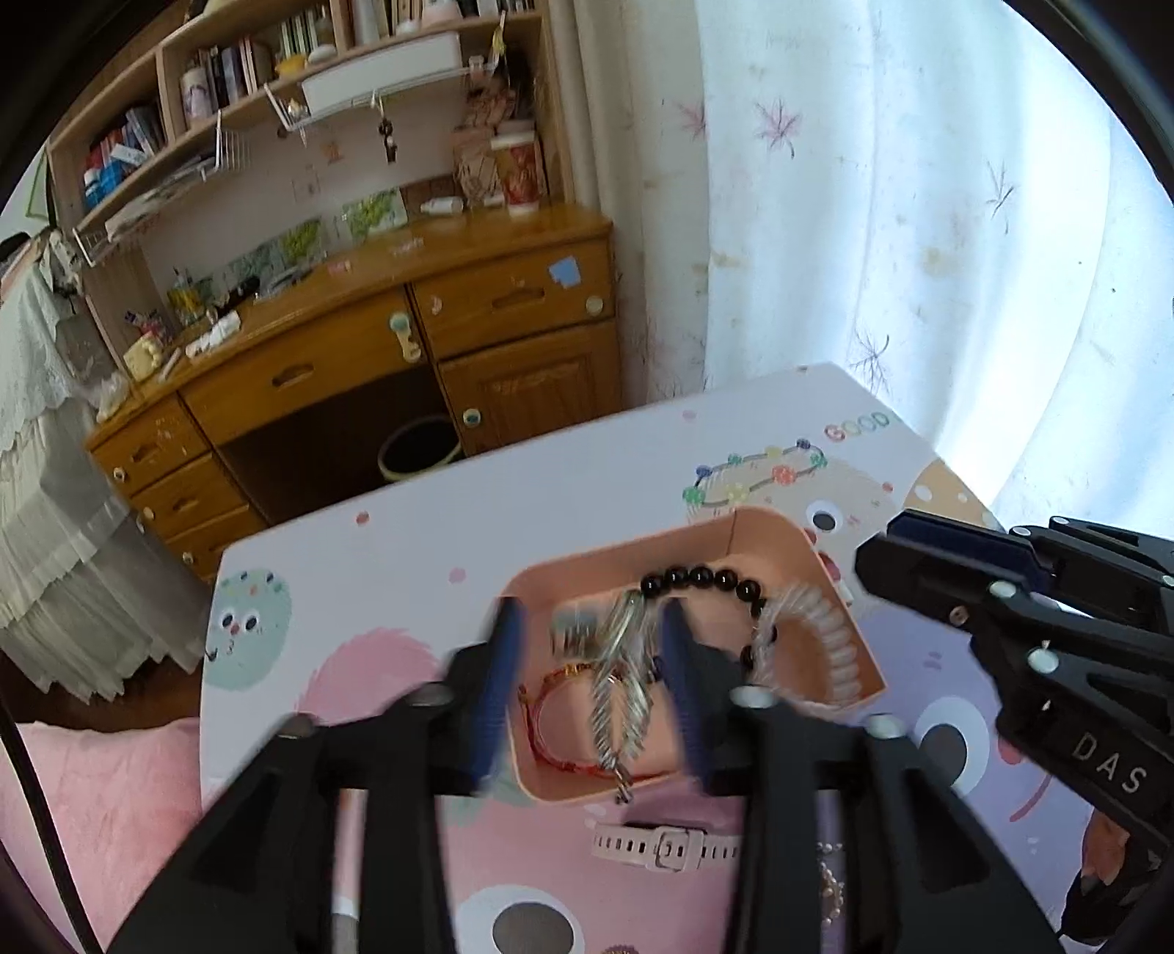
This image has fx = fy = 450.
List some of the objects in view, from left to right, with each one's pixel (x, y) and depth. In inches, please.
1. black trash bin: [428, 443], 44.0 in
2. wooden desk: [498, 322], 28.2 in
3. red string bracelet: [531, 708], 8.8 in
4. black bead bracelet: [655, 585], 10.4 in
5. white wristwatch strap: [670, 849], 5.3 in
6. pink plastic tray: [762, 545], 10.3 in

